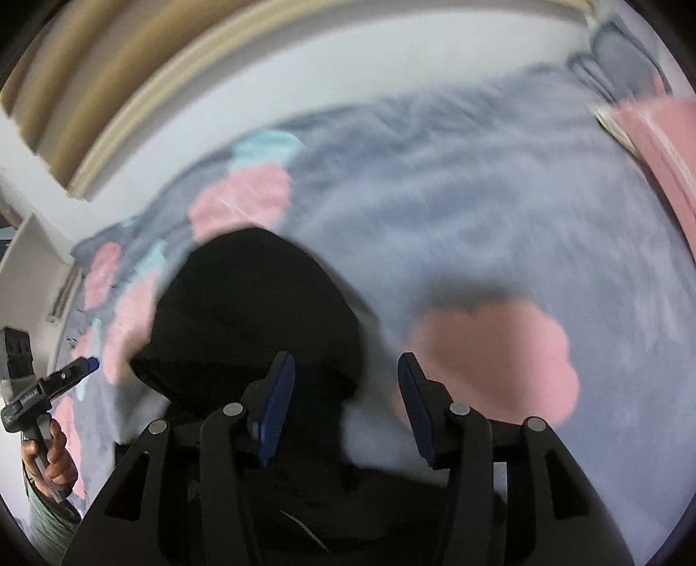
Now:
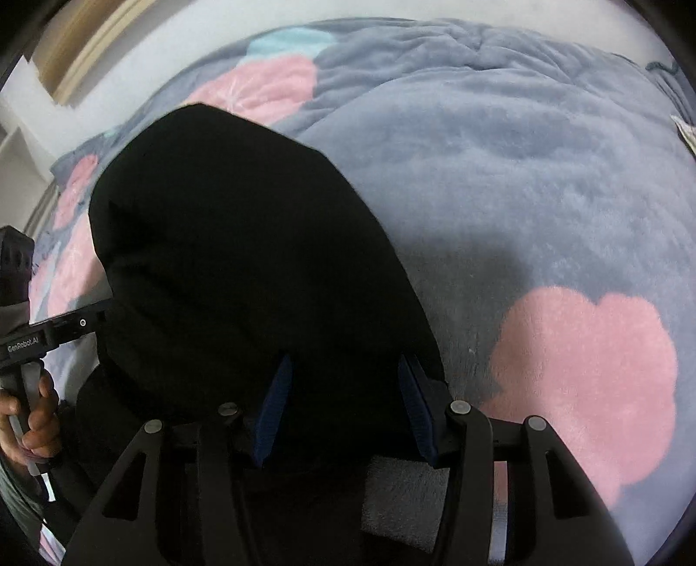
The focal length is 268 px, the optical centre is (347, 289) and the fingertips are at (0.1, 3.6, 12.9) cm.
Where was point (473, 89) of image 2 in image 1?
[394, 177]
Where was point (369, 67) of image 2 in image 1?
[325, 170]
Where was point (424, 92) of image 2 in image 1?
[359, 192]
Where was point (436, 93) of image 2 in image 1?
[368, 191]
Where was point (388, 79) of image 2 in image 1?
[338, 181]
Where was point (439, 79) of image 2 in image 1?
[369, 176]
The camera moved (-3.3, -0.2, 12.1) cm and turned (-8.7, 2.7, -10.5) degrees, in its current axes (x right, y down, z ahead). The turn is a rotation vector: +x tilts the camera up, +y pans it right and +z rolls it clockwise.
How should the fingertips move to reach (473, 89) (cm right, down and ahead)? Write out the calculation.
Same point in image 1: (394, 177)
Lens distortion: too large to triangulate
Estimated depth: about 14.7 cm
Right of the camera: about 9.8 cm
Down from the camera: about -15.5 cm
Offset = (right, down, depth) - fingertips = (9.8, -15.5, 14.7) - (0.1, 3.6, 12.9) = (9.7, -19.1, 1.8) cm
Between the fingers? no
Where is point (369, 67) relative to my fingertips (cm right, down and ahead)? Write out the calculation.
Same point in image 1: (325, 170)
Lens distortion: too large to triangulate
Estimated depth: about 18.9 cm
Right of the camera: about 2.2 cm
Down from the camera: about -21.2 cm
Offset = (right, down, depth) - fingertips = (2.2, -21.2, 18.9) - (0.1, 3.6, 12.9) = (2.1, -24.8, 6.0) cm
Between the fingers? no
